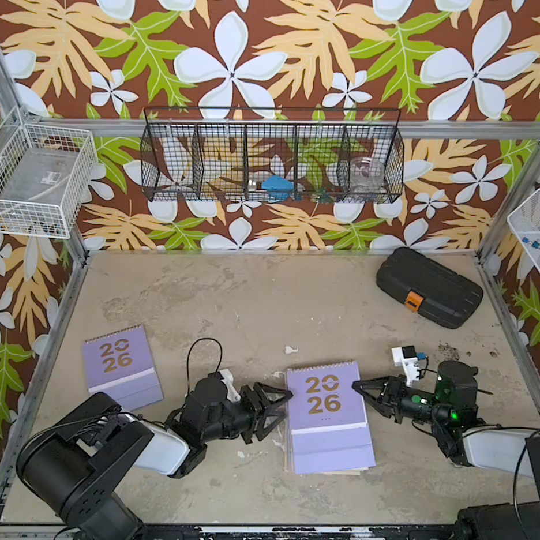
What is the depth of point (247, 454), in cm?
87.1
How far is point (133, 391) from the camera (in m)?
0.956
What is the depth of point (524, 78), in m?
0.884
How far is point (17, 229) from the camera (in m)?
0.814
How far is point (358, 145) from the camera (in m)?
0.973
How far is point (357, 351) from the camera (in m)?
1.029
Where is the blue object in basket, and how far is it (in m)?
(279, 189), 0.956 m
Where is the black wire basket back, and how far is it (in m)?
(198, 154), 0.988 m
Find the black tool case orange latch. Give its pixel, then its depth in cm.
(443, 296), 106.1 cm
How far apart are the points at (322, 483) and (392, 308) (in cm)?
48.8
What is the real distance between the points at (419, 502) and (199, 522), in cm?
42.6
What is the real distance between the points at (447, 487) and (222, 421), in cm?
47.0
